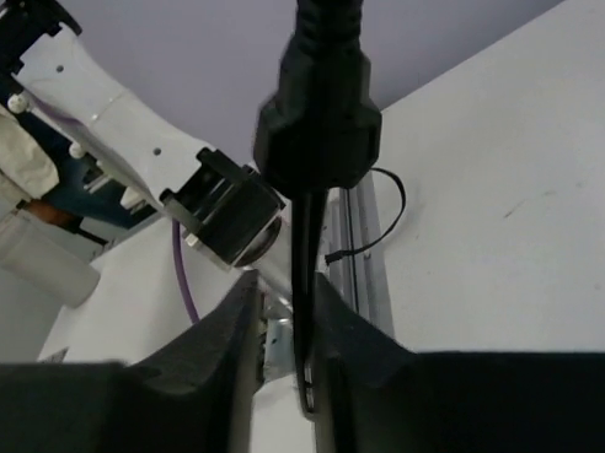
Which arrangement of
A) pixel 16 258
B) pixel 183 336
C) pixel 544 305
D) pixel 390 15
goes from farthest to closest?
1. pixel 16 258
2. pixel 390 15
3. pixel 544 305
4. pixel 183 336

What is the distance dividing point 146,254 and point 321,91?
73.8 centimetres

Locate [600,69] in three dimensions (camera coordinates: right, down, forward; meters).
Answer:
(0.266, -0.141, 0.432)

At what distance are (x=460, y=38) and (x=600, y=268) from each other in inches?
14.77

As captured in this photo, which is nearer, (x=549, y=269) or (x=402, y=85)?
(x=549, y=269)

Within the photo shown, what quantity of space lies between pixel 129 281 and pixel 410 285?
504mm

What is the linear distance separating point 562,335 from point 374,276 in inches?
6.61

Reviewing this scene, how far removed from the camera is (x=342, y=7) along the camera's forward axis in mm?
86

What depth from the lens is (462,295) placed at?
37.6cm

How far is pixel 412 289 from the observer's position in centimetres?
40.9

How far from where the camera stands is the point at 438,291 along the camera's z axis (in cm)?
39.1

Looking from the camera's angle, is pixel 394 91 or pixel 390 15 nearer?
pixel 390 15

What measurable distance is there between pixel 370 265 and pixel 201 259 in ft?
0.954

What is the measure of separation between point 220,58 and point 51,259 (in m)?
0.437

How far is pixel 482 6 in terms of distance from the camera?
565mm

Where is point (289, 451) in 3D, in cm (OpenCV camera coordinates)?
(-1.0, 17.4, 37.8)

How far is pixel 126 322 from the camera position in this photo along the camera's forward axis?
0.685 metres

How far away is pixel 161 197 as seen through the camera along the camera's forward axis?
15.04 inches

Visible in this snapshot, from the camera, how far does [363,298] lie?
1.427 feet

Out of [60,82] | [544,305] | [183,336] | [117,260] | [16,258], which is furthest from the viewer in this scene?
[117,260]

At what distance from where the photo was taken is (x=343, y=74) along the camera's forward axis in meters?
0.095

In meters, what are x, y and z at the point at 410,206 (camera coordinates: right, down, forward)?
(0.105, -0.019, 0.475)

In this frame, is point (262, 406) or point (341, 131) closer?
point (341, 131)
